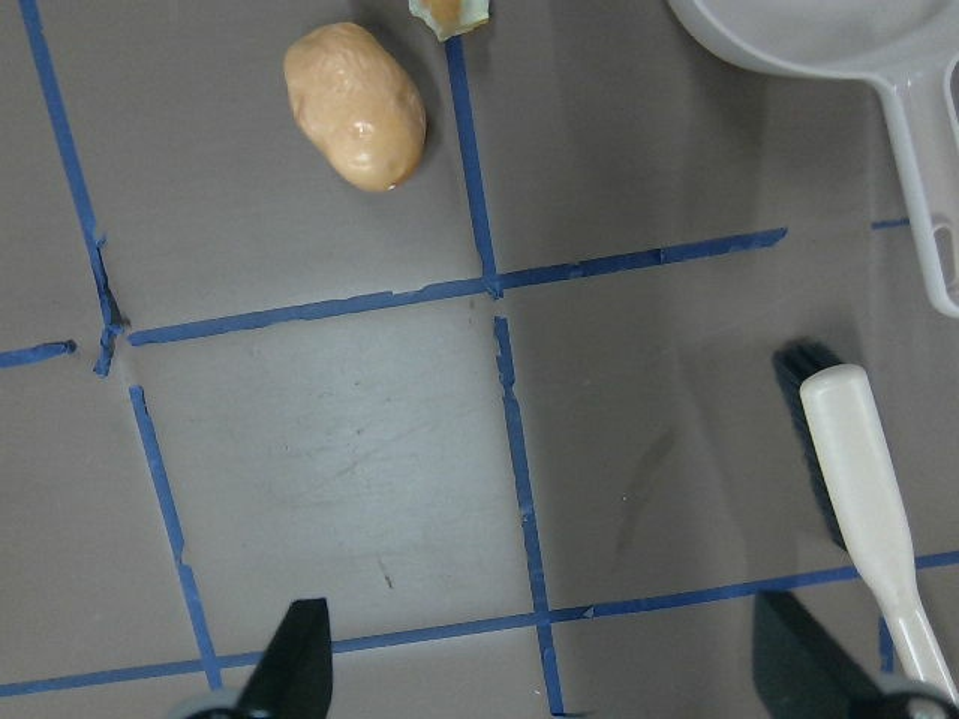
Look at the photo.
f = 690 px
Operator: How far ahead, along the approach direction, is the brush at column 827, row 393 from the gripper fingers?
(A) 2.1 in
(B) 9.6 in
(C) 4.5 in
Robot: (B) 9.6 in
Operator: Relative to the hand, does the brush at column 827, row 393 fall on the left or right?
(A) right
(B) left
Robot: (A) right
